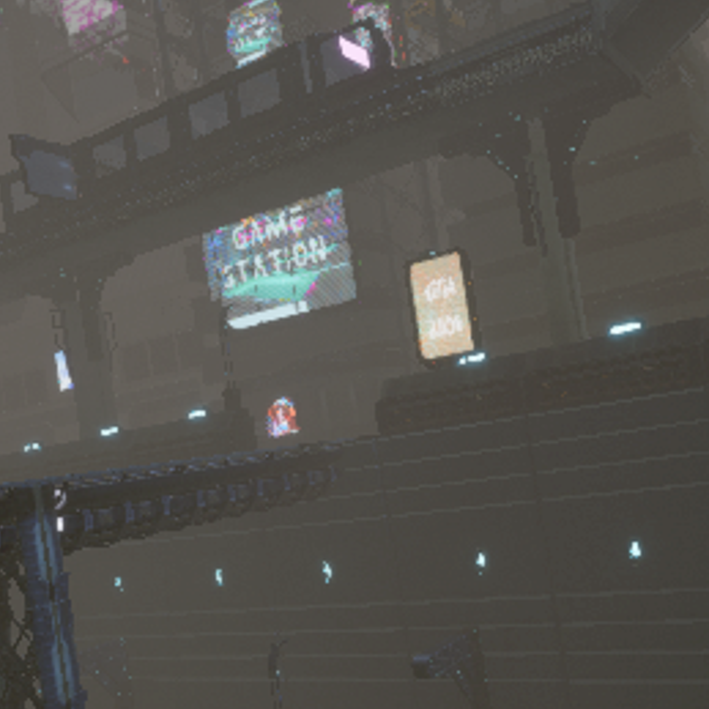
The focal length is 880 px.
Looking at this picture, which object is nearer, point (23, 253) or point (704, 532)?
point (704, 532)

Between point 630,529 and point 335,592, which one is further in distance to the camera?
point 335,592

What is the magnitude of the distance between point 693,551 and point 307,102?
21590mm

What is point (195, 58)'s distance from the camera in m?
49.8

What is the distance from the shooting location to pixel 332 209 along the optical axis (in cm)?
4598

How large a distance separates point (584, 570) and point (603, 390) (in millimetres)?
5906

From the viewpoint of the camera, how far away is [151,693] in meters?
38.5

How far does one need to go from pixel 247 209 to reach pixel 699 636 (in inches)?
1050

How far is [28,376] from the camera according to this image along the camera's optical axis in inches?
2677

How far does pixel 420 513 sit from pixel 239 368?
21.6 metres

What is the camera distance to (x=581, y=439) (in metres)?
27.3

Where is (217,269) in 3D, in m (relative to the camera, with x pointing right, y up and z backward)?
(-7.35, 4.52, -50.51)

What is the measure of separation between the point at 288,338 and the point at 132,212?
11.1 metres

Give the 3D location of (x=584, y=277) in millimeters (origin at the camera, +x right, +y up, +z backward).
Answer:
(10348, 3295, -38382)

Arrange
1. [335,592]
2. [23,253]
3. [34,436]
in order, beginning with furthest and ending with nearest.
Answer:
[34,436] > [23,253] > [335,592]

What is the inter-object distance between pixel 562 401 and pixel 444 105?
37.4 ft

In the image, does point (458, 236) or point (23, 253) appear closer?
point (458, 236)

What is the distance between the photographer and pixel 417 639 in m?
30.8

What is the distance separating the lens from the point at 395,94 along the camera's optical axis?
3207cm

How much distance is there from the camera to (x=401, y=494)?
3121 cm

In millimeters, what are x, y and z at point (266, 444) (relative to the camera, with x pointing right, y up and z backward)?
(-4592, -5155, -48783)

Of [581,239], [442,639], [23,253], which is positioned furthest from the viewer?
[23,253]

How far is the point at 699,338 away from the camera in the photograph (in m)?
26.0
